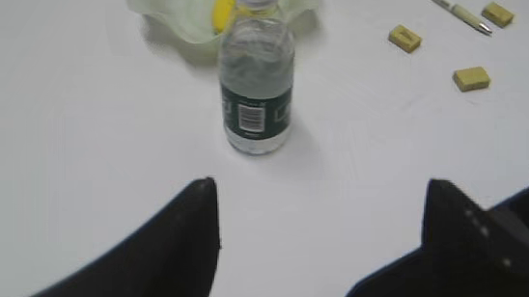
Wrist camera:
the bottle at (254, 73) offset from gripper (L/R): left 4 centimeters
